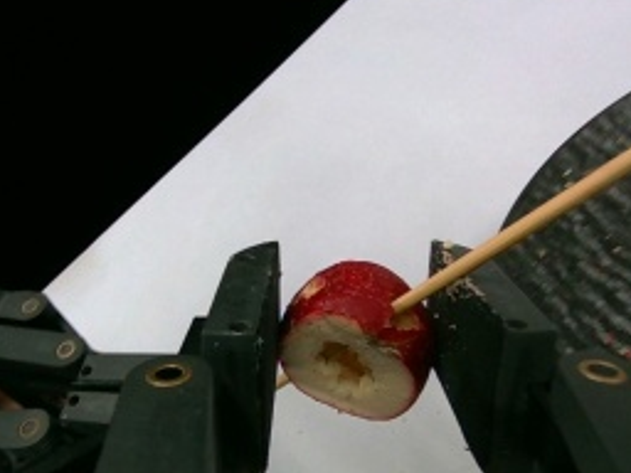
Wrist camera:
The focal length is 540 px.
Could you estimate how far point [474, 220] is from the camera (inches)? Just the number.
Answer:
9.2
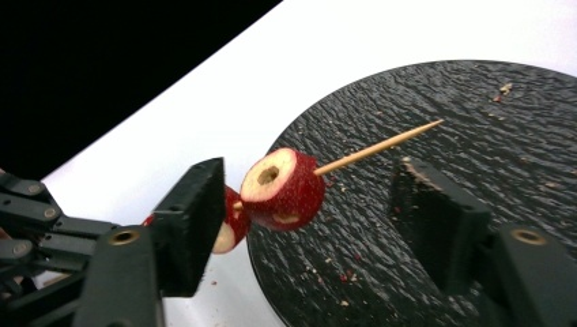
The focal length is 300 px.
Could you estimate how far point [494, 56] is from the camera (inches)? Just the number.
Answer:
9.1
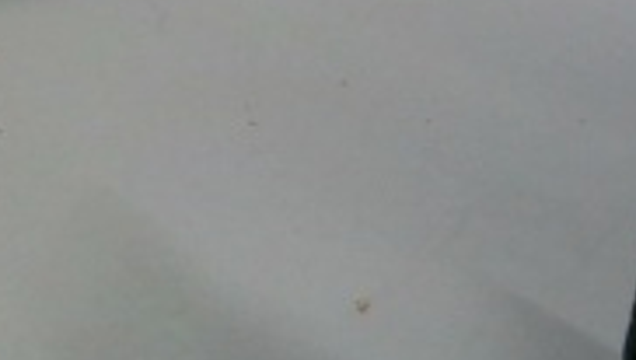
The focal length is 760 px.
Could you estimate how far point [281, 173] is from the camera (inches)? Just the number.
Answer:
5.5
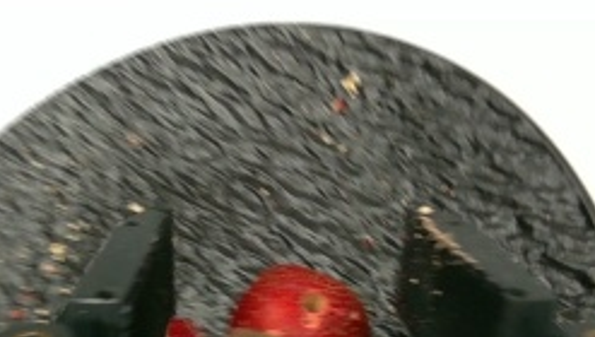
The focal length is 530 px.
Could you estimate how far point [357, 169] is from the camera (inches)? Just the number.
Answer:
6.0
